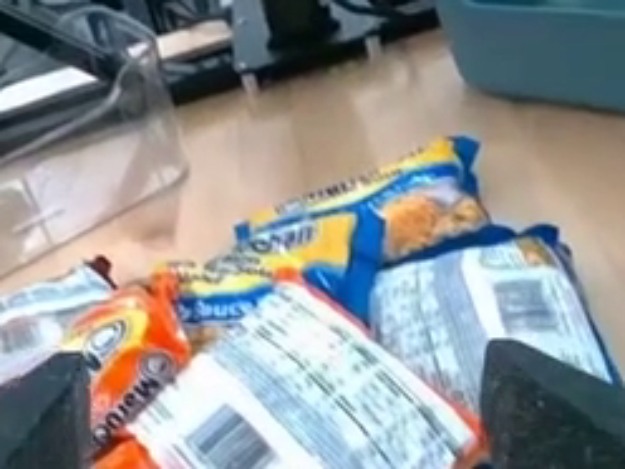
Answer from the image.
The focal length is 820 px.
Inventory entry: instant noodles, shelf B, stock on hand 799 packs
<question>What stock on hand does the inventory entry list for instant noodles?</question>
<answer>799 packs</answer>
<question>So how far away from us is the point at (13,137) in this picture? Tell me briefly.</question>
<answer>Roughly 74.2 cm.</answer>
<question>Which is the closer of the two, the point at (419,84) or the packets at (278,407)? Answer in a sentence.</question>
<answer>I'd say the packets at (278,407).</answer>
<question>Tell me whether the point at (462,195) is closer to the camera than the point at (23,34). (yes/no)</question>
<answer>yes</answer>
<question>How much farther into the scene does the point at (444,321) lie than the point at (84,437)? Tell me briefly.</question>
<answer>Something like 26.9 cm.</answer>
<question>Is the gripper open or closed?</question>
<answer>It is open.</answer>
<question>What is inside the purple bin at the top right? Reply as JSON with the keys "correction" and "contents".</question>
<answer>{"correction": "The bin at the top right is teal, not purple.", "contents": "can't be seen from this view"}</answer>
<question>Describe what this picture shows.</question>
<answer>A pile of instant noodle packets lies on a light wooden surface in front of the gripper, with a clear plastic container and a teal bin nearby.</answer>
